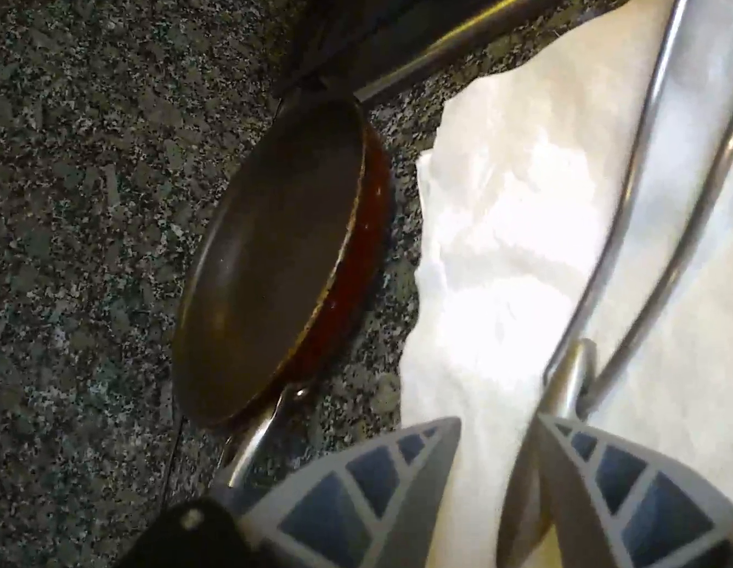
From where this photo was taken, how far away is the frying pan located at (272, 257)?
It's roughly 373 mm from the lens.
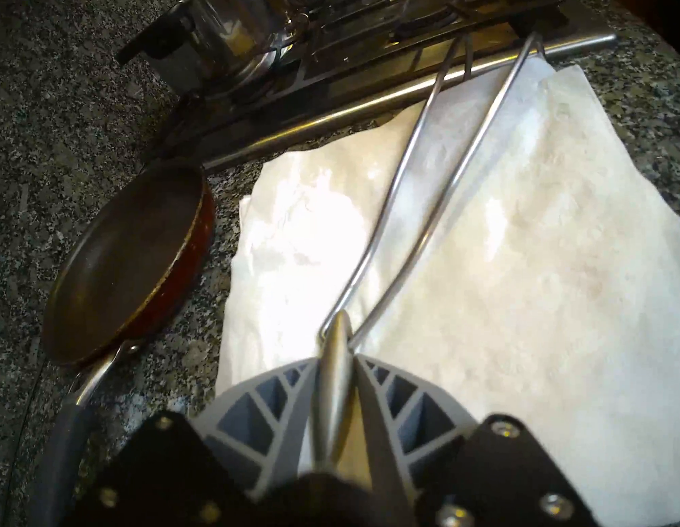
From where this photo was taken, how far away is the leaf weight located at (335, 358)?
It's roughly 117 mm from the lens.
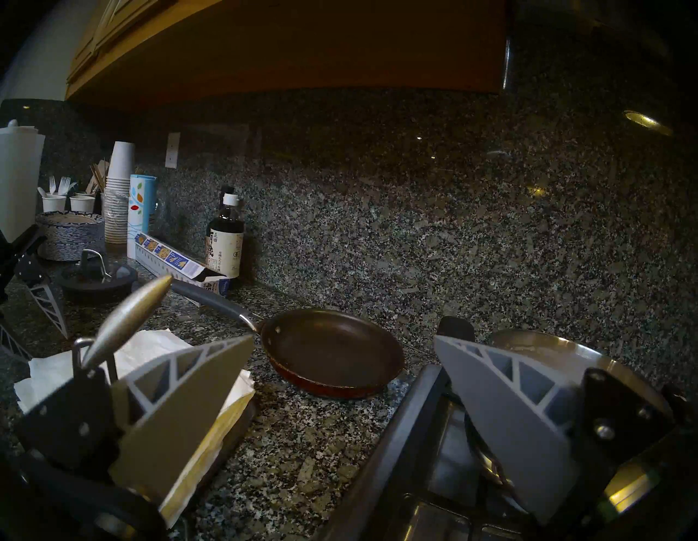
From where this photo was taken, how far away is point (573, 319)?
It's roughly 360 mm from the lens.
